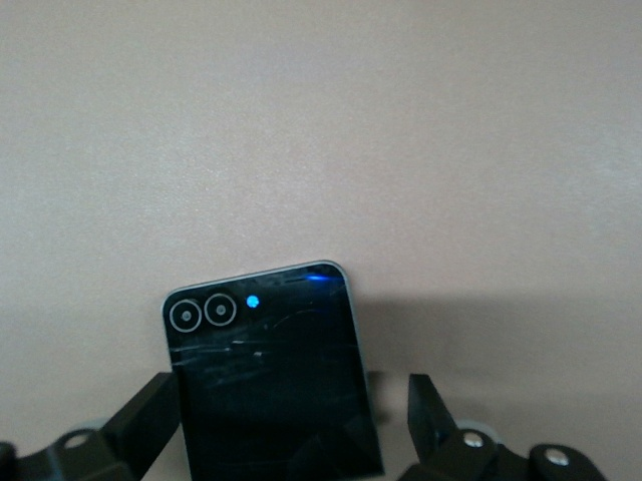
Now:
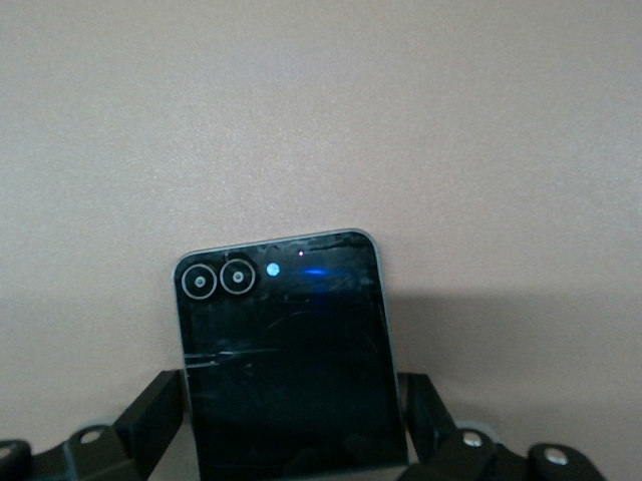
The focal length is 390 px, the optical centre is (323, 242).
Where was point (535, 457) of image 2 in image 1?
on the gripper
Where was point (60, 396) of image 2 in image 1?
[56, 399]
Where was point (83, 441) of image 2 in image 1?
on the gripper
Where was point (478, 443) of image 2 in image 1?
on the gripper
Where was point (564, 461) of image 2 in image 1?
on the gripper
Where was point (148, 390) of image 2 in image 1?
on the gripper
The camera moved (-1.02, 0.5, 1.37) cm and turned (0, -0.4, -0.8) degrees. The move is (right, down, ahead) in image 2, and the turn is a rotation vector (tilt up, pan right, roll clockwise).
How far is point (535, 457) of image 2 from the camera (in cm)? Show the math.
Same point in image 1: it moves with the camera, so can't triangulate
Depth by eye ≈ 9.7 cm
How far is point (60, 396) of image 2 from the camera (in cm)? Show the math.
Same point in image 1: (56, 399)
Lens distortion: small
Without the rotation = (56, 399) rotated by (0, 0.4, 0.8) degrees = (58, 395)
Disparity in x = 58 - 60 = -2 px, too small to triangulate
Depth by eye ≈ 15.0 cm
